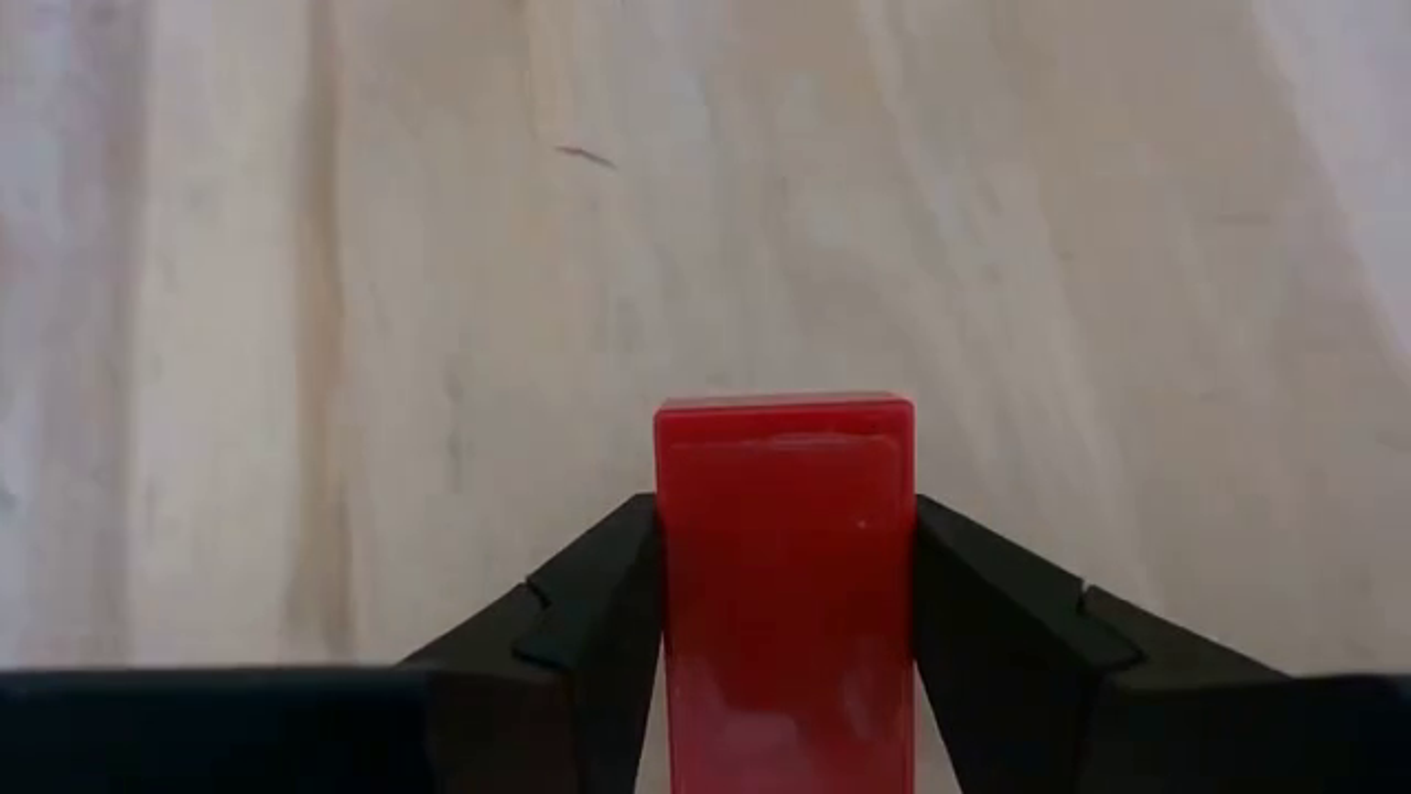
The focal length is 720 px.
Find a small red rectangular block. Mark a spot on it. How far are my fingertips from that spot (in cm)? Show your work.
Where the fingertips would meet: at (779, 522), depth ≈ 10.9 cm
Small red rectangular block: at (785, 492), depth ≈ 9.3 cm
Forward = object depth - fingertip depth = 9.3 - 10.9 = -1.6 cm
Right of the fingertips ≈ -0.1 cm
Down from the fingertips ≈ -0.7 cm
Distance = √(forward² + right² + down²) = √((-1.6)² + (-0.1)² + (-0.7)²) = 1.7 cm
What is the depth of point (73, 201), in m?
0.163
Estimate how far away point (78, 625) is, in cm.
13.9
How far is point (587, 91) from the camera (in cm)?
15.1
